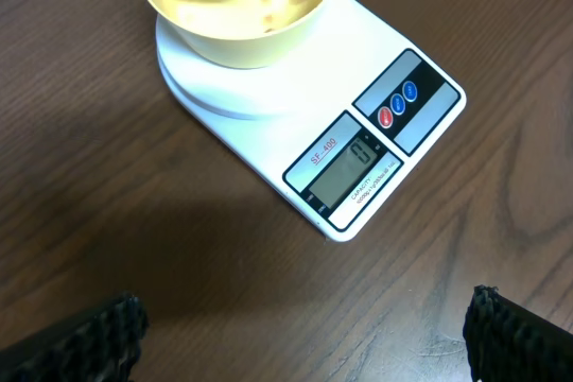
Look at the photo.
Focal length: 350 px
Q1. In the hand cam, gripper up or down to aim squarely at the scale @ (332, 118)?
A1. up

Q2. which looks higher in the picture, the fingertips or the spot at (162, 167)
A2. the spot at (162, 167)

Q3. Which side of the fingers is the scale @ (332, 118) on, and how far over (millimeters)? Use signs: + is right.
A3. 17

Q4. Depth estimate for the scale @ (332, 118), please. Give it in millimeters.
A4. 238

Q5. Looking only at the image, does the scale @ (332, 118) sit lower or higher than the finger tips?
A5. higher

